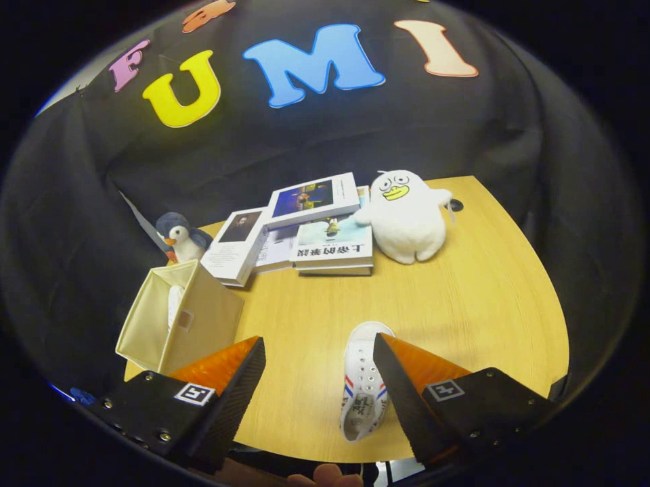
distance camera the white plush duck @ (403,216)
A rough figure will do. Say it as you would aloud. Three hundred seventy-two millimetres
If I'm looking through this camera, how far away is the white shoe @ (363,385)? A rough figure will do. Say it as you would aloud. Two hundred forty-seven millimetres
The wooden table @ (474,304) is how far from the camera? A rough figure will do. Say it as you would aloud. Three hundred thirty-four millimetres
